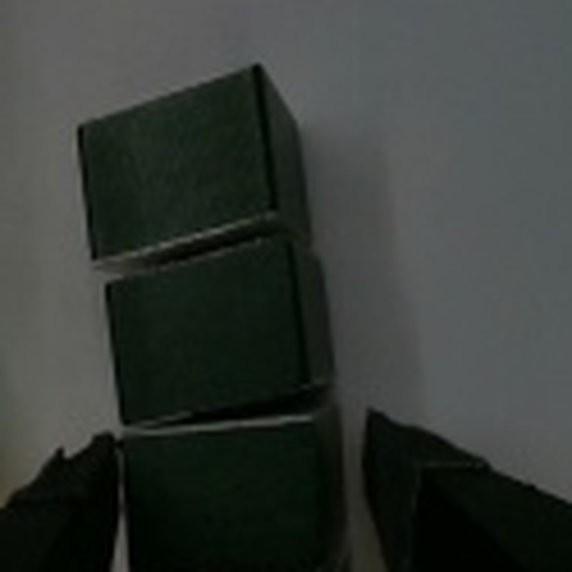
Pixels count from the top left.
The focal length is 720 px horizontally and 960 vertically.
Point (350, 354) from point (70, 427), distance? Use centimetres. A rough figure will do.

Straight line: 6 cm.

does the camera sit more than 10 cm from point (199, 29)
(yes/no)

yes

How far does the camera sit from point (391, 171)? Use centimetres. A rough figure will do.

The depth is 15 cm.

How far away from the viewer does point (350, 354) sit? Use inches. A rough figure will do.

Point (350, 354) sits about 6 in away.

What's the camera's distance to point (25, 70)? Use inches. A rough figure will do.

7 in from the camera.

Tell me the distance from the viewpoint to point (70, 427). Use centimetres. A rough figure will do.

It's 16 cm away.

